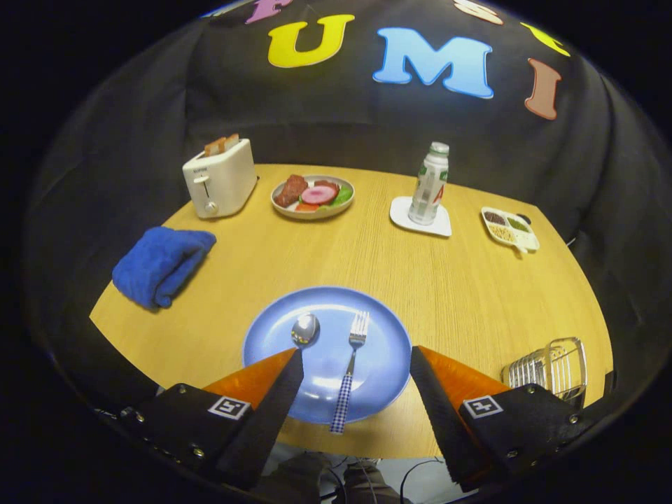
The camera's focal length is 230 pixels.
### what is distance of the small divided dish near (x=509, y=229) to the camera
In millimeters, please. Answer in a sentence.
From where the picture was taken, the small divided dish near (x=509, y=229) is about 438 mm away.

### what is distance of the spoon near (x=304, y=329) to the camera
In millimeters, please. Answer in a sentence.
From where the picture was taken, the spoon near (x=304, y=329) is about 272 mm away.

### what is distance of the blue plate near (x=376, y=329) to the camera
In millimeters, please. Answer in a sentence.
From where the picture was taken, the blue plate near (x=376, y=329) is about 281 mm away.

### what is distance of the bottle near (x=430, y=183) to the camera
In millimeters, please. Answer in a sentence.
From where the picture was taken, the bottle near (x=430, y=183) is about 395 mm away.

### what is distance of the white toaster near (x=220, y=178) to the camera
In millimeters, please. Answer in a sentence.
From where the picture was taken, the white toaster near (x=220, y=178) is about 420 mm away.

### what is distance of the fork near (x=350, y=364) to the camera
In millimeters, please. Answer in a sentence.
From where the picture was taken, the fork near (x=350, y=364) is about 246 mm away.

